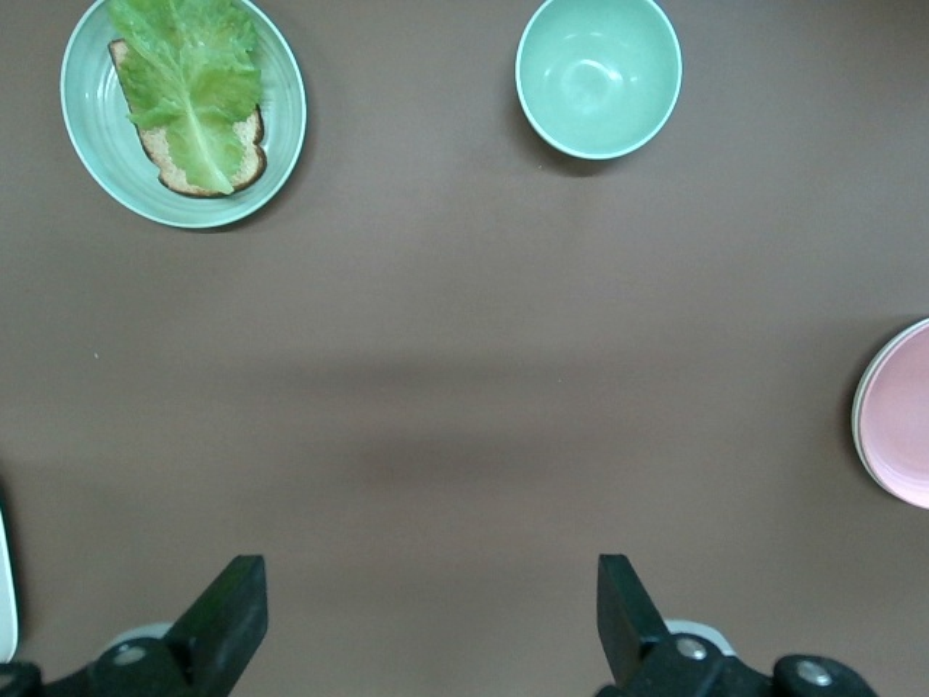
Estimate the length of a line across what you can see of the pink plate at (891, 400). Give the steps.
Physical span ≈ 15.2 cm
Edge pixels: (890, 341), (890, 491)
Apparent span = 491 - 341 = 150 px
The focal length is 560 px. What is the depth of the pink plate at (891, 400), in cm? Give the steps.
Distance from the camera = focal length × physical span / apparent span = 560 × 15.2 / 150 = 56.7 cm
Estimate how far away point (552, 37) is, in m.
0.470
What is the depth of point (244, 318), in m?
0.520
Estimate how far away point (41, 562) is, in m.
0.555
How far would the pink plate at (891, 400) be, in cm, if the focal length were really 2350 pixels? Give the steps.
Distance from the camera = focal length × physical span / apparent span = 2350 × 15.2 / 150 = 238.1 cm
